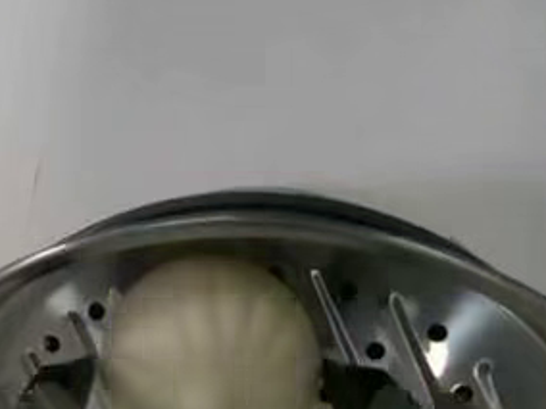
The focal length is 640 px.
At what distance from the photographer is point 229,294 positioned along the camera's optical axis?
23.2 cm

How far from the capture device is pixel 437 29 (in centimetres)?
37.9

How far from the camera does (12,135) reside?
14.86 inches

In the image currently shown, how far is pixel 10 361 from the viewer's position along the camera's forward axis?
24.2 cm

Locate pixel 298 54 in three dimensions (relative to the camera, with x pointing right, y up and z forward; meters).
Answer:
(0.014, 0.086, 0.378)

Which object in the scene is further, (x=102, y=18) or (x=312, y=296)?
(x=102, y=18)

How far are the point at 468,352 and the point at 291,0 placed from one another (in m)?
0.226

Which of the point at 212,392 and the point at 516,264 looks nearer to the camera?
the point at 212,392

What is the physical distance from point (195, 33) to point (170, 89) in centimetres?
3.5

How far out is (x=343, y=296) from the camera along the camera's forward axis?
23.9cm

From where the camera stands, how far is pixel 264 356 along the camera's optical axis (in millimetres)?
230

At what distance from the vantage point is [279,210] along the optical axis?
0.625 ft

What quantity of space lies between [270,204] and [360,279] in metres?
0.059

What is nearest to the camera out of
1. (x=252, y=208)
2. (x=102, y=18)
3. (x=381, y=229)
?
(x=381, y=229)

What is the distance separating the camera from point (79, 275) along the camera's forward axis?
0.232 m

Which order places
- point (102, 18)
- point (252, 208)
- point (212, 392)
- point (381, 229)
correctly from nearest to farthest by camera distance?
point (381, 229) → point (252, 208) → point (212, 392) → point (102, 18)

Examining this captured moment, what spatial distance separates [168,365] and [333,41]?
0.227 metres

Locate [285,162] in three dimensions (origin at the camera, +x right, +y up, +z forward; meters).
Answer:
(0.006, 0.025, 0.383)

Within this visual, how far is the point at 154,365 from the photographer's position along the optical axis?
8.83 inches

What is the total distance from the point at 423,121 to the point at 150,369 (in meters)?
0.230

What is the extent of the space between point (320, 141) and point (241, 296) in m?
0.169

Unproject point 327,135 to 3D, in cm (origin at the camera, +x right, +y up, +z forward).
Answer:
(3.0, 4.0, 38.2)
